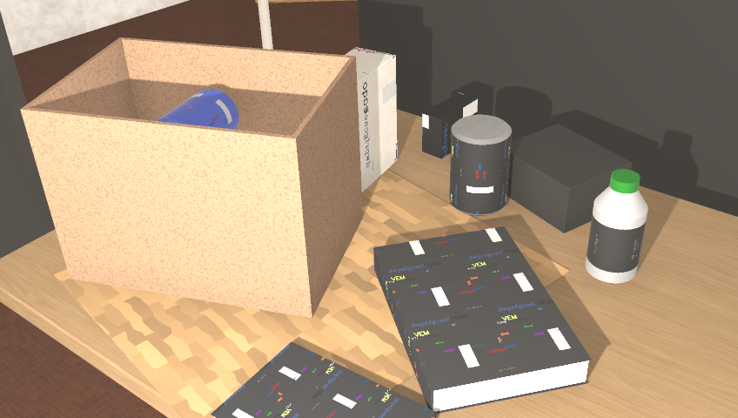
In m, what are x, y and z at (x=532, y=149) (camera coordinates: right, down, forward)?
(0.210, -0.077, 1.057)

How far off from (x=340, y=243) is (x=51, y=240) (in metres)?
0.372

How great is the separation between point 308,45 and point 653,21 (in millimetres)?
2643

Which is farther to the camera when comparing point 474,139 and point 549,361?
point 474,139

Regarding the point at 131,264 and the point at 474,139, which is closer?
the point at 131,264

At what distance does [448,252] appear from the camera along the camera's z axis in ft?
3.051

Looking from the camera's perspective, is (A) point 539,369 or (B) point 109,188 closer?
(A) point 539,369

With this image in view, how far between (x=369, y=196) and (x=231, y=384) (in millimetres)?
365

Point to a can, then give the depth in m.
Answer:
(479, 165), 1.000 m

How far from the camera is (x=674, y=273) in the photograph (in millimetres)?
939

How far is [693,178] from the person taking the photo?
117.3 centimetres

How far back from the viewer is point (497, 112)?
133.7 centimetres

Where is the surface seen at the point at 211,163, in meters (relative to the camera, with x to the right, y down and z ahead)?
(-0.155, -0.045, 0.814)

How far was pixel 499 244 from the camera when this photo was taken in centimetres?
93.9

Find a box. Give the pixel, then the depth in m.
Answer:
(560,175), 1.001 m

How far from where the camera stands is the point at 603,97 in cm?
120.3

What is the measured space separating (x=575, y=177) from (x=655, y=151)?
0.845 ft

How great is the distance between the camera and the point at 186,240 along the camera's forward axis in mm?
880

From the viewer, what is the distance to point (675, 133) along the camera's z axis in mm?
1158
